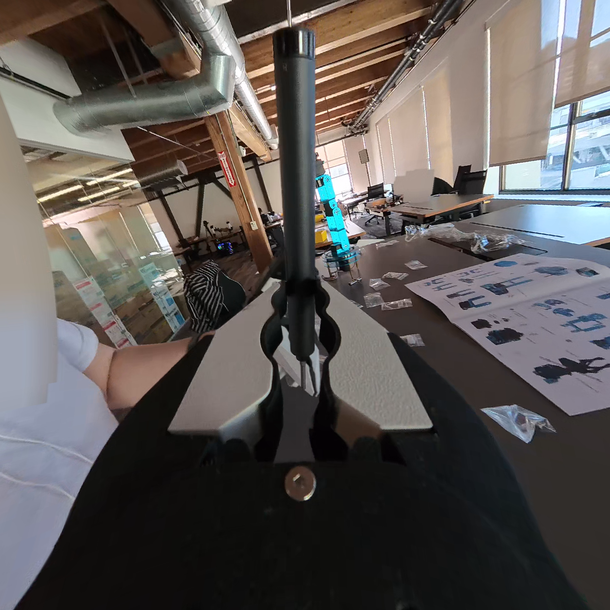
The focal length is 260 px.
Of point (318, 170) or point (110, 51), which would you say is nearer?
point (318, 170)

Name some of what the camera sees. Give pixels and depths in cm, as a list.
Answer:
- electric screwdriver [295,158]: 10.9 cm

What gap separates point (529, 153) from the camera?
374.4cm

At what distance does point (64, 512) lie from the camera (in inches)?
9.39

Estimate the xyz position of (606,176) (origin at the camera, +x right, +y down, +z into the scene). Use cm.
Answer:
(361.7, -154.3, 306.5)

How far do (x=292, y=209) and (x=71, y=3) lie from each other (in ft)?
11.63

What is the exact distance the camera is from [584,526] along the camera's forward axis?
0.611 ft

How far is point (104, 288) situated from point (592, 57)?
19.254 ft

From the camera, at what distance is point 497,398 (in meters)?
0.30

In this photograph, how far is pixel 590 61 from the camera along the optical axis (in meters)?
2.81

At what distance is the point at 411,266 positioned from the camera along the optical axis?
0.73 metres

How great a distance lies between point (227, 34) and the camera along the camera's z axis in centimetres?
234.5

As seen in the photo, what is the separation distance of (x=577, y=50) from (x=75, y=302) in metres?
5.99

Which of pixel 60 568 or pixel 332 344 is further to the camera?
pixel 332 344

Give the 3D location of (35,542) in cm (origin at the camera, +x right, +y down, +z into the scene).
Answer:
(-22.5, 19.8, 21.3)

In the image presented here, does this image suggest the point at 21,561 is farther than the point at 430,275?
No

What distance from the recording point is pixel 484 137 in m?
4.37

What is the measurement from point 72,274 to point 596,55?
588.3 cm
